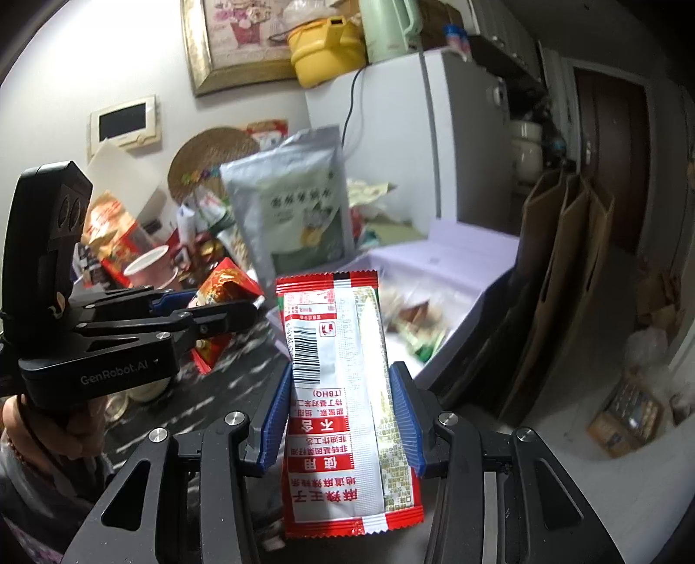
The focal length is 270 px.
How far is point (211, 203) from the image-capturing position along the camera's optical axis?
0.489 metres

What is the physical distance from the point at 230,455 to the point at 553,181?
3.615 feet

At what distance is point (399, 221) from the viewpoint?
0.667 m

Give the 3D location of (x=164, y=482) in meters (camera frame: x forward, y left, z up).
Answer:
(0.047, 0.048, -0.050)

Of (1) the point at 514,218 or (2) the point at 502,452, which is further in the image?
(1) the point at 514,218

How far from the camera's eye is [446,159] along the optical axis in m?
0.486

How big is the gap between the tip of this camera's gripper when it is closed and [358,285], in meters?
0.047

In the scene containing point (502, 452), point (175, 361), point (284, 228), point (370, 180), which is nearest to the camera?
point (502, 452)

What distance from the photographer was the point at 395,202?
0.669 m

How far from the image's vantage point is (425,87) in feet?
1.369

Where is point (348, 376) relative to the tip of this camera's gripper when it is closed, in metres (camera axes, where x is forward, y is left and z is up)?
(-0.014, -0.001, 0.001)

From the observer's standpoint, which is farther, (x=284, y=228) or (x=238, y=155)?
(x=238, y=155)

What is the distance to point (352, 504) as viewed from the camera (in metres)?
0.083

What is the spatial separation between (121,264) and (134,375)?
50.9cm

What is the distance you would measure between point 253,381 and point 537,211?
2.063 feet

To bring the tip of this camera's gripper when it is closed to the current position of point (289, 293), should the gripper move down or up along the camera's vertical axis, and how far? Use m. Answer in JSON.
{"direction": "up", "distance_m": 0.038}

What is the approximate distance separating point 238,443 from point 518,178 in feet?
4.238

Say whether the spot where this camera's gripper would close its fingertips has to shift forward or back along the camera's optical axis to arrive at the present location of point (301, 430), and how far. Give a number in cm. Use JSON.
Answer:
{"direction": "back", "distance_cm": 2.8}

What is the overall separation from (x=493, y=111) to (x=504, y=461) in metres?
0.832

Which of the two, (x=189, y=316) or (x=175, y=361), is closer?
(x=175, y=361)

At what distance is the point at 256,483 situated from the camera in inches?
8.74

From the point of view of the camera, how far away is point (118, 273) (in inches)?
16.05

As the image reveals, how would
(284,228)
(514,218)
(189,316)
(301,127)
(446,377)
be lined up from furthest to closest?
1. (514,218)
2. (301,127)
3. (284,228)
4. (446,377)
5. (189,316)

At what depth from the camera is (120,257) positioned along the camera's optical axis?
40.6cm

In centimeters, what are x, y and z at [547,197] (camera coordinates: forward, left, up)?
(47.2, -49.5, 23.9)

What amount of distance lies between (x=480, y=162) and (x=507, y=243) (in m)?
0.243

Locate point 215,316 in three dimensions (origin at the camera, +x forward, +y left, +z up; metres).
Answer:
(0.132, 0.068, -0.011)
